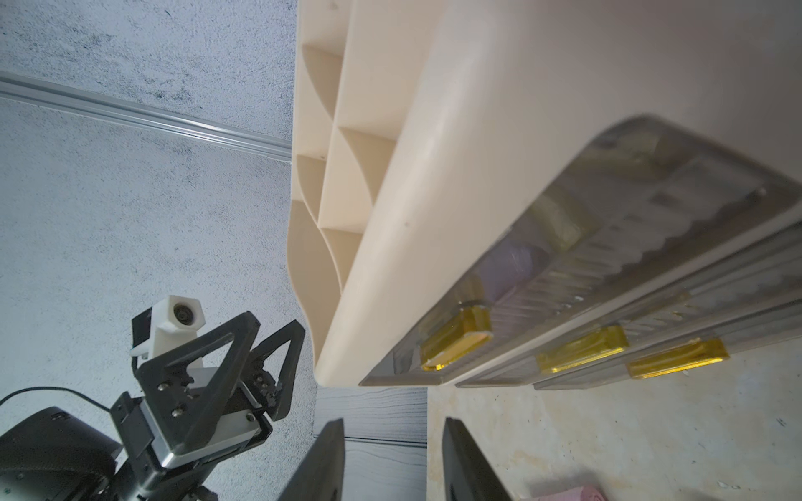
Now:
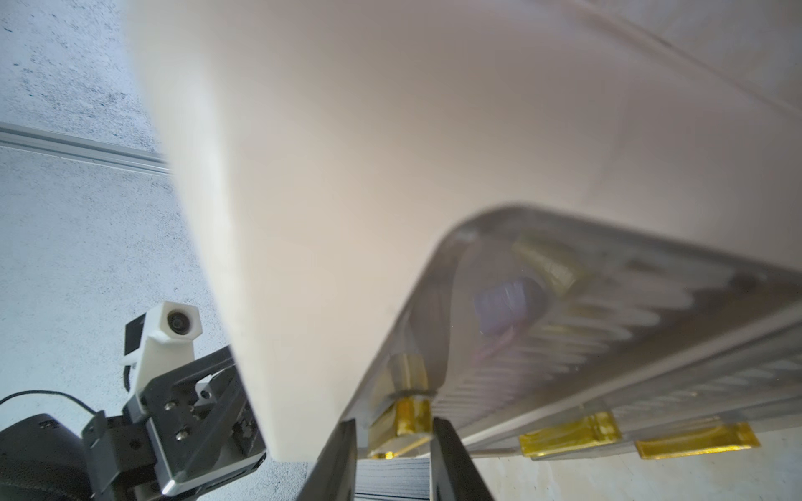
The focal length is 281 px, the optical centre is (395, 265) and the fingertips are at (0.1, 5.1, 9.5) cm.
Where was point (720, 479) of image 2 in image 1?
[689, 396]
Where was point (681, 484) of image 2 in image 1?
[656, 403]
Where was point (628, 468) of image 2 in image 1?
[612, 395]
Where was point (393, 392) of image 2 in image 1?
[461, 302]
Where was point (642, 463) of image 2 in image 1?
[626, 389]
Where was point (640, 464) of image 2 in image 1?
[623, 391]
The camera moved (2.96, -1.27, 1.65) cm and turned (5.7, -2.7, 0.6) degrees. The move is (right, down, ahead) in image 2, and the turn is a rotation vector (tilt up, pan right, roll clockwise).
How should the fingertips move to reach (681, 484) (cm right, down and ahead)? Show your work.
In image 1: (656, 403)
Lens distortion: small, but non-square pixels can throw off triangulation
Depth ≈ 18.0 cm
Right of the camera ≈ 18.4 cm
Down from the camera ≈ 13.1 cm
Offset = (right, down, depth) - fingertips = (18.4, 13.1, 18.0) - (0.1, 5.1, 9.5) = (18.3, 8.0, 8.5) cm
Between the fingers? no
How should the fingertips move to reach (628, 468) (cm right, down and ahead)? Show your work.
In image 1: (612, 395)
Lens distortion: small, but non-square pixels can throw off triangulation
Depth ≈ 21.0 cm
Right of the camera ≈ 17.5 cm
Down from the camera ≈ 14.2 cm
Offset = (right, down, depth) - fingertips = (17.5, 14.2, 21.0) - (0.1, 5.1, 9.5) = (17.4, 9.1, 11.5) cm
Between the fingers? no
